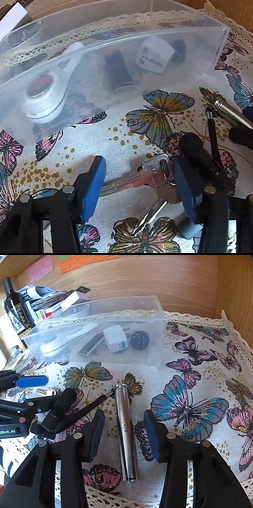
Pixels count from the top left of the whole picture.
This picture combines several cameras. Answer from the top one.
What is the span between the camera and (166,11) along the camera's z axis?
196 millimetres

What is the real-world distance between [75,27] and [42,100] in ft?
0.637

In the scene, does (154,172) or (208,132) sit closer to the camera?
(154,172)

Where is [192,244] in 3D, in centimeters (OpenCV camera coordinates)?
(4.7, 9.0, 8.4)

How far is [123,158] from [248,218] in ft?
0.331

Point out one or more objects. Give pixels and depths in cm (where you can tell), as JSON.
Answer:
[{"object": "silver metal tube", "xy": [228, 111], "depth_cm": 13.7}, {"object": "black cylinder fob", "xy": [200, 154], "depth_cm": 10.7}, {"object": "clear plastic bin", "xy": [213, 48]}, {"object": "dark lighter", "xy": [118, 70], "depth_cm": 11.7}]

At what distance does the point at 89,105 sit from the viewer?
0.136 meters

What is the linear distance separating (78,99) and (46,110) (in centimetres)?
2.8

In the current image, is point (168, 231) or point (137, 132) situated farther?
point (137, 132)

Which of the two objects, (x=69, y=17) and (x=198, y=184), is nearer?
(x=198, y=184)

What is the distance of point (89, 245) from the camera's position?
3.47 inches

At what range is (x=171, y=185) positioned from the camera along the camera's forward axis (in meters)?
0.108

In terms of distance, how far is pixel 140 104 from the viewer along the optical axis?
6.04 inches

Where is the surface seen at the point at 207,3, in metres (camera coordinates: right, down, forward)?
(0.197, -0.311, 0.259)

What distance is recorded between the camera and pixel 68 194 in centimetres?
7.5

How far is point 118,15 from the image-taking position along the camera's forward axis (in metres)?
0.231

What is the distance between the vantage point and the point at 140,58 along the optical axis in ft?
0.380
